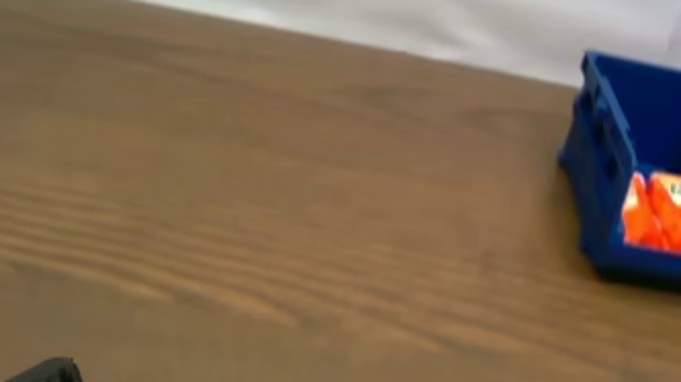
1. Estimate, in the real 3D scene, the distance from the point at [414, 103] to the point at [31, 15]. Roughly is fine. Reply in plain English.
The direct distance between the point at [414, 103] and the point at [31, 15] works out to 331 millimeters.
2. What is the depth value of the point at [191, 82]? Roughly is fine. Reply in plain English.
Judging by eye, the point at [191, 82] is 513 millimeters from the camera.
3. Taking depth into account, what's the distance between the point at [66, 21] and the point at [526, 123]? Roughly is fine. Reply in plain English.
The vector from the point at [66, 21] to the point at [526, 123] has a length of 395 millimeters.
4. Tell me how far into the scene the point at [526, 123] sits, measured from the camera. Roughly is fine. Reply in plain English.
The camera sees the point at [526, 123] at a depth of 534 millimeters.
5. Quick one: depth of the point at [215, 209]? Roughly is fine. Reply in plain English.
Measured from the camera, the point at [215, 209] is 392 millimeters away.
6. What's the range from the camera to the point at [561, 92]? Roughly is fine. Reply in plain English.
Measured from the camera, the point at [561, 92] is 594 millimeters away.
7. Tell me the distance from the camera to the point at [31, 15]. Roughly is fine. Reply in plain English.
In camera coordinates, the point at [31, 15] has a depth of 573 millimeters.
